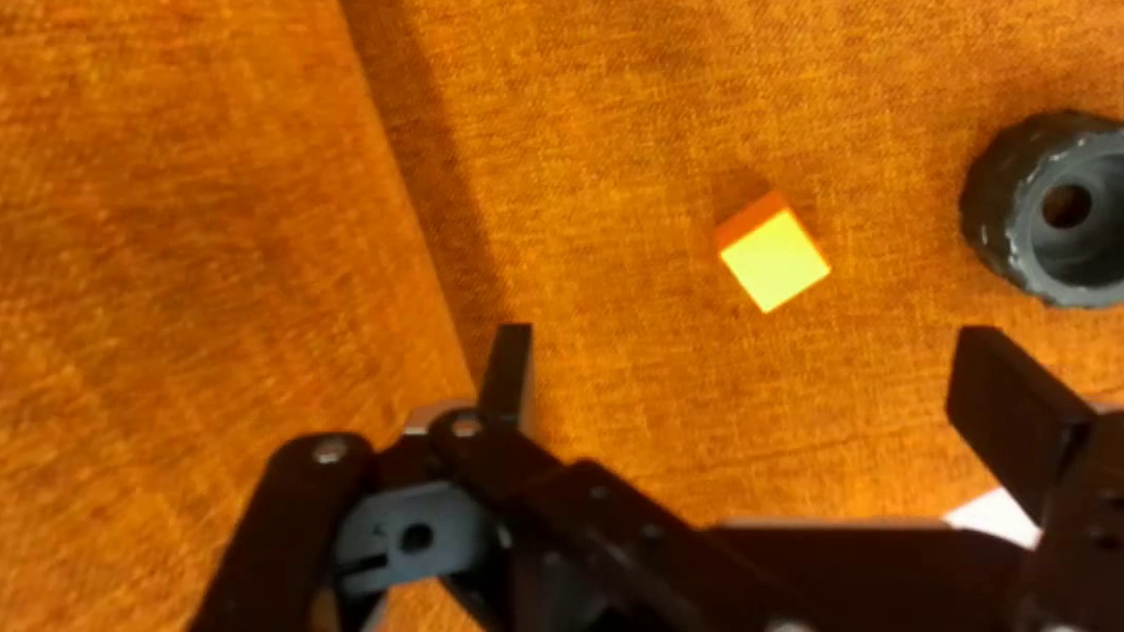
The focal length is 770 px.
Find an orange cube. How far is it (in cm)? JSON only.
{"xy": [775, 258], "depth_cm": 23.5}
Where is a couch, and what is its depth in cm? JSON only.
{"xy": [604, 90], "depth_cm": 24.8}
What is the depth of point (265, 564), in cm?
8.6
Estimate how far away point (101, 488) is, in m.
0.13
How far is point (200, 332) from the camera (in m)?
0.16
